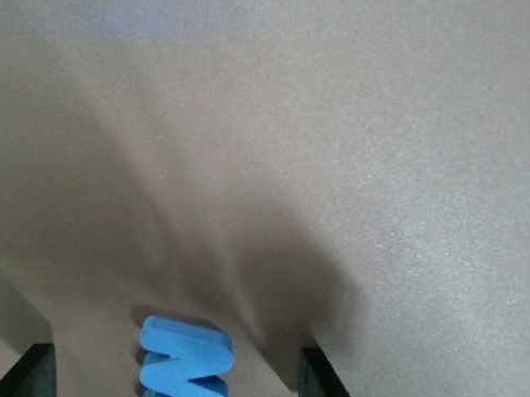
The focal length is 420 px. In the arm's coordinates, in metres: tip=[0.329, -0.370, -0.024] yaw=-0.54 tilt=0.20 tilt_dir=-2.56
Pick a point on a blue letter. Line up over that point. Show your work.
Blue letter: at (188, 354)
Where the gripper would land: (178, 368)
Offset right in the picture ≈ 0.007 m
Offset up in the picture ≈ 0.021 m
Picture right, in the arm's axes = (cos(yaw), sin(yaw)) = (cos(-0.54), sin(-0.54)) = (0.858, -0.514)
Picture up, in the arm's axes = (-sin(yaw), cos(yaw)) = (0.514, 0.858)
Move = offset right × picture right + offset up × picture up = 0.007 × (0.858, -0.514) + 0.021 × (0.514, 0.858) = (0.017, 0.014) m
Goal = tip + move = (0.329, -0.370) + (0.017, 0.014) = (0.346, -0.356) m
Length of the move = √(0.017² + 0.014²) = 0.022 m
Lined up to begin with (within 0.02 m)? 0.022 ≥ 0.02, so no
